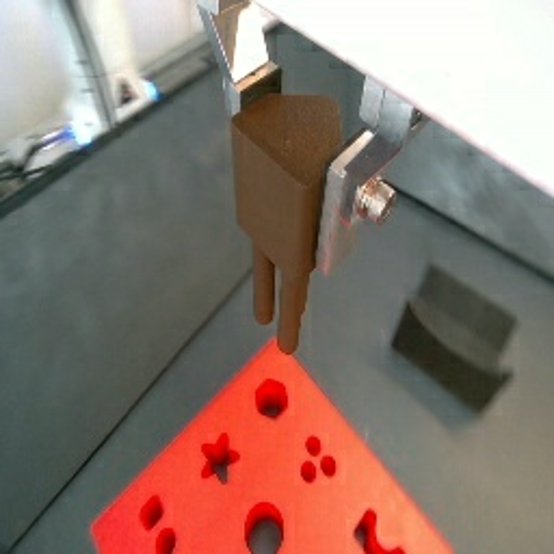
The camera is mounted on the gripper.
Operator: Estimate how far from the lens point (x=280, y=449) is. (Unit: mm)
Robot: 338 millimeters.
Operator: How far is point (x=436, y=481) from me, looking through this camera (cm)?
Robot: 36.7 centimeters.
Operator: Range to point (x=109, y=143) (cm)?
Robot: 40.7 centimeters.
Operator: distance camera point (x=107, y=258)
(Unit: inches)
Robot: 15.7 inches.
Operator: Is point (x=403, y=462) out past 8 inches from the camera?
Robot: Yes.
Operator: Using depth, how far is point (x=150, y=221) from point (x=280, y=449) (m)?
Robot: 0.260 meters.
